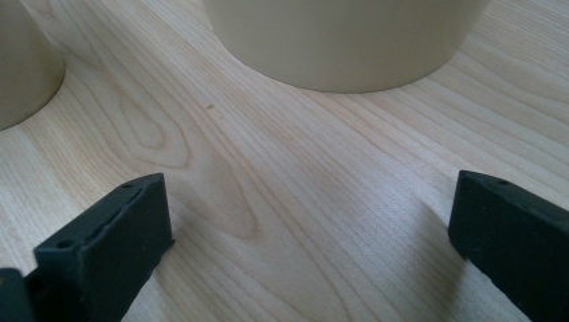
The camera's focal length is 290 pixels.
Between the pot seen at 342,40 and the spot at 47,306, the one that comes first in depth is the spot at 47,306.
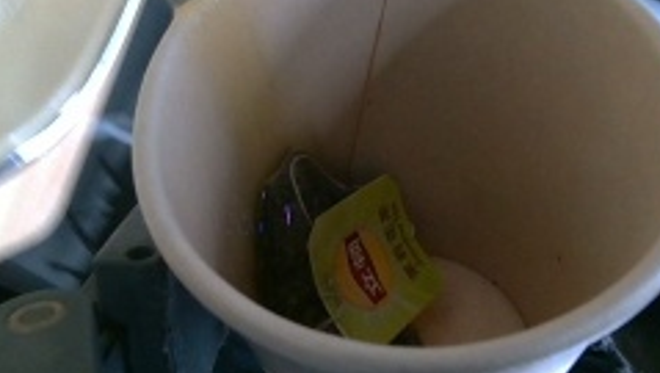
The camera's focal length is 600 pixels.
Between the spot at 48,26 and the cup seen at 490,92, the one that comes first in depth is the cup seen at 490,92.
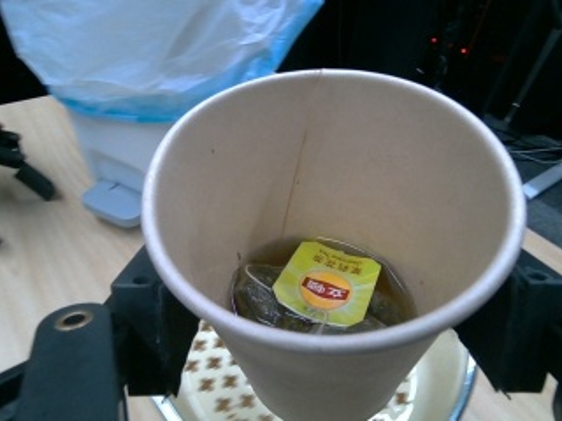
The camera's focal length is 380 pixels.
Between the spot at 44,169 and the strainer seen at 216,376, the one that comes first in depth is the strainer seen at 216,376.
